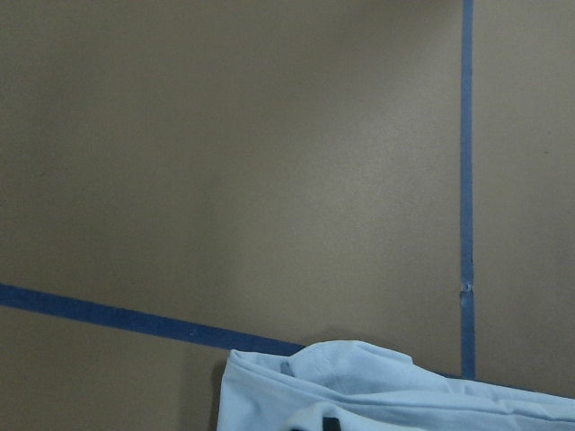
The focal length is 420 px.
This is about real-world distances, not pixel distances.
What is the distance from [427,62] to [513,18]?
12.0 cm

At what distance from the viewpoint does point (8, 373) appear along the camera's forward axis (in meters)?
0.194

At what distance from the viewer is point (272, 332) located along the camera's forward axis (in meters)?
0.233

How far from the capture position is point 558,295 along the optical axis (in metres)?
0.294

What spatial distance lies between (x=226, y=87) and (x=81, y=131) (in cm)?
9.5

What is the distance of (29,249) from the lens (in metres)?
0.214

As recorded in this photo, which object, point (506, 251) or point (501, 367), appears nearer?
point (501, 367)

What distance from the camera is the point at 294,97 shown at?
11.50 inches

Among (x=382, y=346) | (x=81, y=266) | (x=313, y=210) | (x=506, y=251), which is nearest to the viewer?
(x=81, y=266)

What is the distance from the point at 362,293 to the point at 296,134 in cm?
11.3

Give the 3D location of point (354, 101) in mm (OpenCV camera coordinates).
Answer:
(49, -85, 305)

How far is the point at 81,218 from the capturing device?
227mm

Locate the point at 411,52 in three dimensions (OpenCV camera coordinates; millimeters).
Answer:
(100, -133, 336)

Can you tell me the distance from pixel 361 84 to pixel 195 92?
0.403 feet

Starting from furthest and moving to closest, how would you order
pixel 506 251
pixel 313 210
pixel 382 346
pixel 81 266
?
pixel 506 251 → pixel 313 210 → pixel 382 346 → pixel 81 266

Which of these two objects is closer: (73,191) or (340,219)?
(73,191)

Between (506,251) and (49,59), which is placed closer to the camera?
(49,59)

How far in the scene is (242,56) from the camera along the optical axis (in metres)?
0.292

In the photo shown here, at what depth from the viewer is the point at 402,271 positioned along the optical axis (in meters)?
0.267

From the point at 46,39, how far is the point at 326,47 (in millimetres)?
188

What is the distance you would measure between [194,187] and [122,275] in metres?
0.065

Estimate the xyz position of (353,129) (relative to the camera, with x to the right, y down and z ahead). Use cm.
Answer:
(4.6, -6.3, 29.6)

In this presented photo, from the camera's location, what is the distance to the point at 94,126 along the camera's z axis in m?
0.247
